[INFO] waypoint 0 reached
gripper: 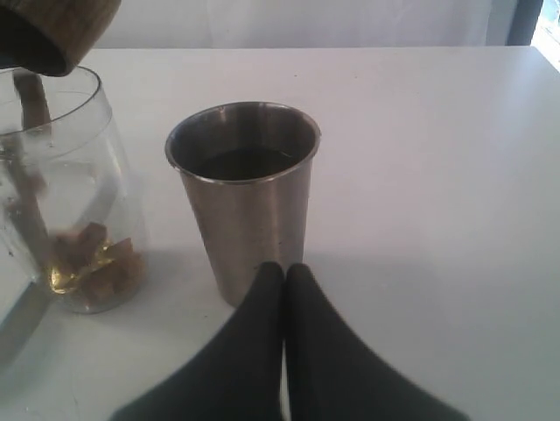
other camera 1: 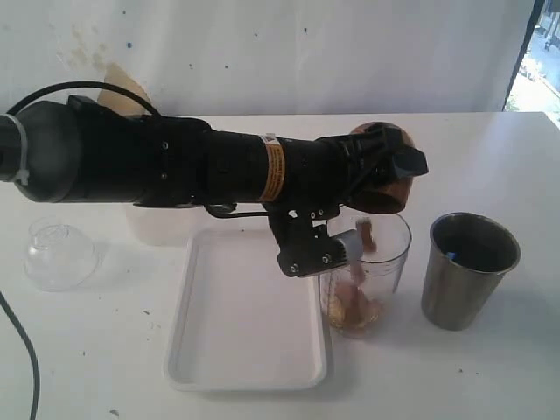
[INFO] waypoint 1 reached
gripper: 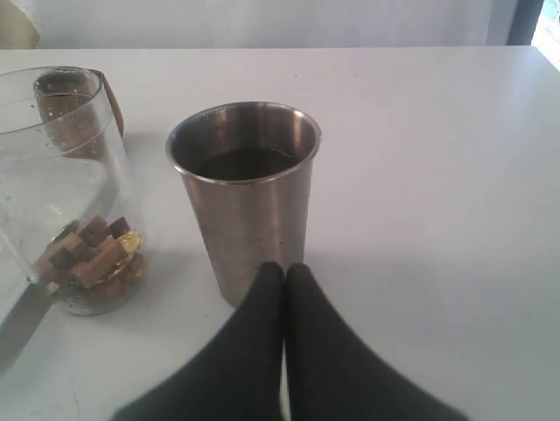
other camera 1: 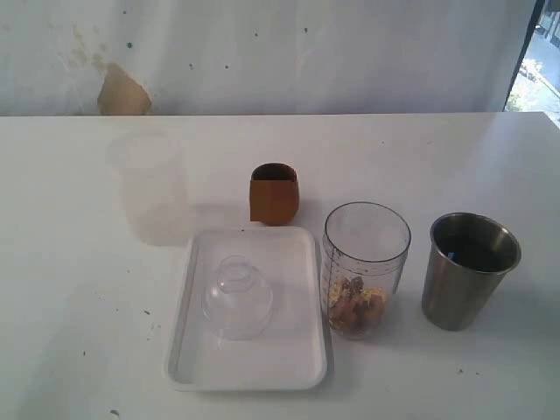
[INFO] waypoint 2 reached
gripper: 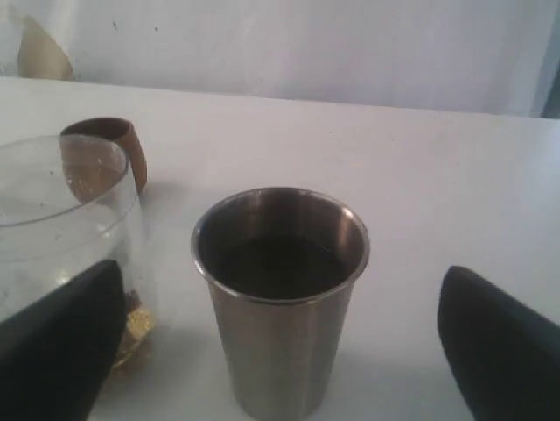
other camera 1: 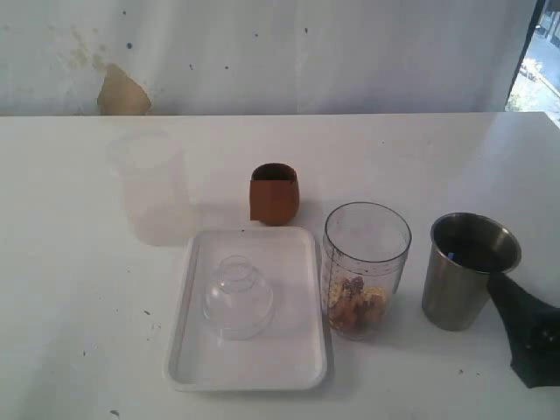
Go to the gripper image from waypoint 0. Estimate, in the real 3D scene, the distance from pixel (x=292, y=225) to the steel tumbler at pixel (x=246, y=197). It comes to 4.7cm.
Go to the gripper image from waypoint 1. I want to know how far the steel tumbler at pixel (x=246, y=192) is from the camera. The depth is 21.6cm.
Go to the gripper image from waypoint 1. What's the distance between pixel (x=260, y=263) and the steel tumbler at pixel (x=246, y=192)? roughly 6.3cm
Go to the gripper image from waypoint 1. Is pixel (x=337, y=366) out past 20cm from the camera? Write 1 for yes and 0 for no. 0
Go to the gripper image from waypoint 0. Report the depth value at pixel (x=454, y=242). The camera is 34.5cm from pixel (x=454, y=242).
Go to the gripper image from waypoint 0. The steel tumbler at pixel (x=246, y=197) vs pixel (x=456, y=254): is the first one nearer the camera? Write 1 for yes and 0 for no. 1
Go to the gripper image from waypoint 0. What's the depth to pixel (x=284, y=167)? Maybe 28.7cm.
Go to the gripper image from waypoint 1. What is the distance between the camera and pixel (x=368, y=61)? Approximately 63.9cm.
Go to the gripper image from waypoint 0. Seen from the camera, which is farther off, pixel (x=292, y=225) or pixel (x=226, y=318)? Pixel (x=226, y=318) is further away.
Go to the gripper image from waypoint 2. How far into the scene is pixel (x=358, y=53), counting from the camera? About 66.3cm.
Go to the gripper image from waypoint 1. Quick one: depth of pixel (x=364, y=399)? The camera is 6.0cm from pixel (x=364, y=399).
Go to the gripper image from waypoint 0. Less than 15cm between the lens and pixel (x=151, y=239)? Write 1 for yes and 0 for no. 0
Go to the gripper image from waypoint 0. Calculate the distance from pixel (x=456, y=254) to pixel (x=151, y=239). The distance is about 24.6cm.
